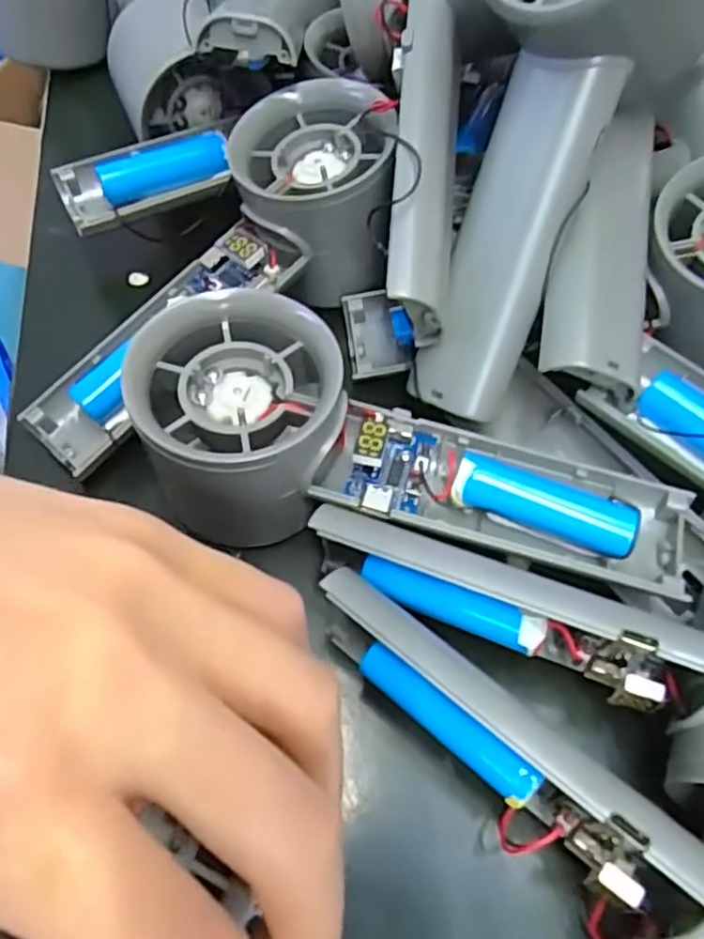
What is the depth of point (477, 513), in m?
0.178
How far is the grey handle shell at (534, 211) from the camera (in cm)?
20.2
